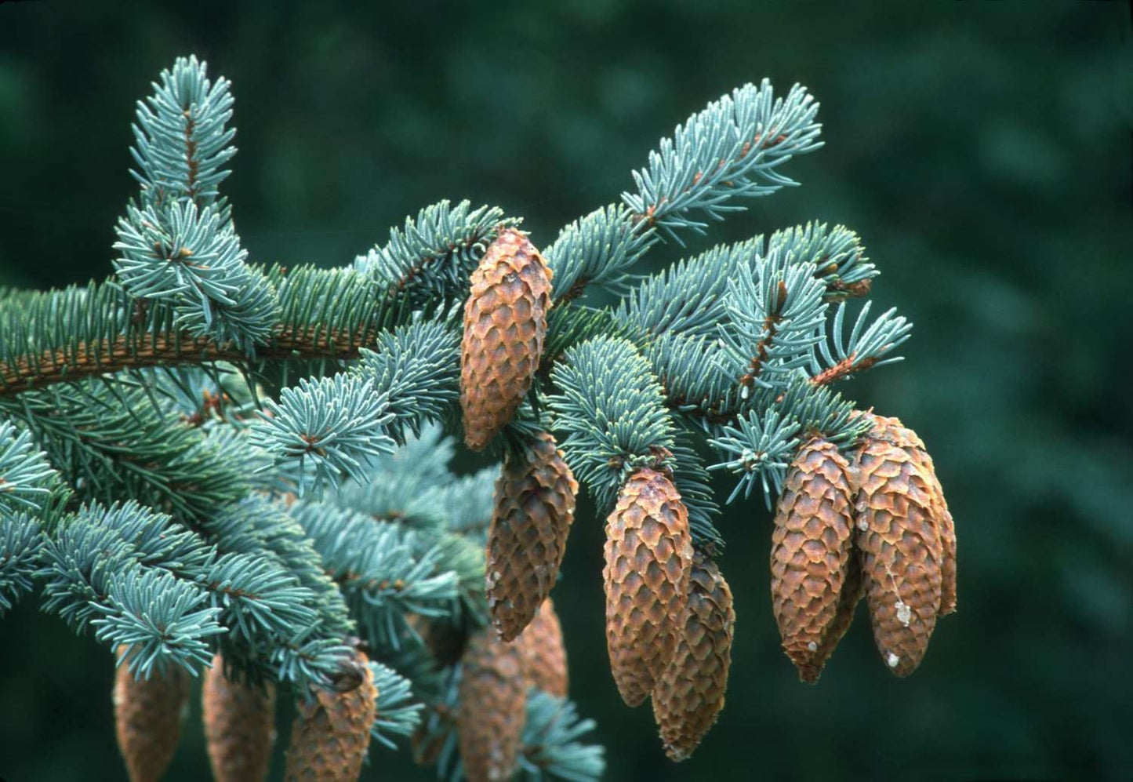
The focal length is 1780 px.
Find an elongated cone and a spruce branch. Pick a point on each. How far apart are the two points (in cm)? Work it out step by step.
Elongated cone: at (898, 553), depth ≈ 53.8 cm
Spruce branch: at (724, 157), depth ≈ 64.1 cm
Gap in the image plane ≈ 14.0 cm
Depth gap = 64.1 - 53.8 = 10.3 cm
Total distance = √(gap in the image plane² + depth gap²) = √(14.0² + 10.3²) = 17.4 cm
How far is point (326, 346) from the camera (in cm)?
64.1
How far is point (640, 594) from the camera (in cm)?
53.1
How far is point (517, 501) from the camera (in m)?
0.60
